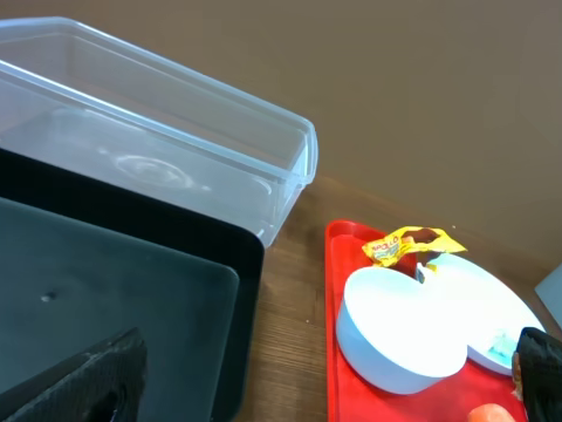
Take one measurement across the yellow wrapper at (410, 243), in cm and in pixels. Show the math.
True size: about 9.9 cm
Opposite edges: (365, 253), (447, 236)
Size in pixels = sqrt((447 - 365)^2 + (253 - 236)^2) = 84 px
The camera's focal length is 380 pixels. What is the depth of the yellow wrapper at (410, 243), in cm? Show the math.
Distance = focal length * true size / size in pixels = 380 * 9.9 / 84 = 44.8 cm
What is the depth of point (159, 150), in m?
0.326
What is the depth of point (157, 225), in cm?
33.0
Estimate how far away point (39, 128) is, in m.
0.314
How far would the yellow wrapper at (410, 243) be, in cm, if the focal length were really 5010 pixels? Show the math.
Distance = focal length * true size / size in pixels = 5010 * 9.9 / 84 = 590.5 cm
